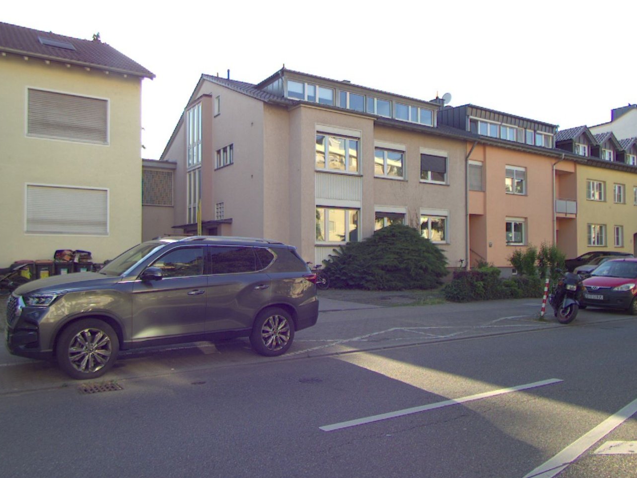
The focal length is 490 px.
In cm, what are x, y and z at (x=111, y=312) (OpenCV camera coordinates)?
(-271, 93, 615)

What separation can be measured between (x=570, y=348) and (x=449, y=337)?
196 centimetres

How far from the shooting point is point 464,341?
9.10 m

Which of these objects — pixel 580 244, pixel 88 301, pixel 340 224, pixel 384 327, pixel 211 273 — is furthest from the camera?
pixel 580 244

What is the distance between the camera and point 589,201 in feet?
121

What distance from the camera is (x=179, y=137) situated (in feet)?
93.8

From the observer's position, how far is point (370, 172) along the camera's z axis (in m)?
24.1

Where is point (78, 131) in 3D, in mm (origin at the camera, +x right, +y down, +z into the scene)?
(-8503, -3659, 16537)

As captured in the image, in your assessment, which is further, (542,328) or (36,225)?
(36,225)

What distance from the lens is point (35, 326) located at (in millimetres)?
5518

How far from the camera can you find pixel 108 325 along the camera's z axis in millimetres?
6250

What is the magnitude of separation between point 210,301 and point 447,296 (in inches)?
448

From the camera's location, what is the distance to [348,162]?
24.1m

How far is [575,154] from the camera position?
3461cm

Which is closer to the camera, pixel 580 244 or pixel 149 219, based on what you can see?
pixel 149 219

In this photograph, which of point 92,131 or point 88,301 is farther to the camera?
point 92,131

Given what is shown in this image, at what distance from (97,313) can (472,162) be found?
2675 centimetres

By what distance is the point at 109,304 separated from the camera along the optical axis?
241 inches

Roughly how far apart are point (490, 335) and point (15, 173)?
1482cm

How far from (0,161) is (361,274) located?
551 inches

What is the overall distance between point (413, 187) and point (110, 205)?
51.6 feet

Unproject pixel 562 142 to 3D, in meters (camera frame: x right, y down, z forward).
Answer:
(17.18, -6.59, 37.24)

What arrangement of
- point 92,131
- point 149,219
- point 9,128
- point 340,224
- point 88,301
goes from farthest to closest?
point 149,219, point 340,224, point 92,131, point 9,128, point 88,301
